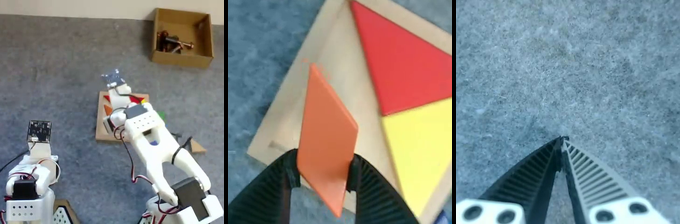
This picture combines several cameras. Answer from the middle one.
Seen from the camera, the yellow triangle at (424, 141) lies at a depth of 14.8 cm.
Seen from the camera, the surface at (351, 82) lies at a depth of 15.2 cm.
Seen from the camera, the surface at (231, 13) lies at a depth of 15.0 cm.
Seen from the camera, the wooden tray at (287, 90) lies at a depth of 14.9 cm.
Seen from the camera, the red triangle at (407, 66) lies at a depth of 14.3 cm.
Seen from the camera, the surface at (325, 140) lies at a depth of 11.0 cm.
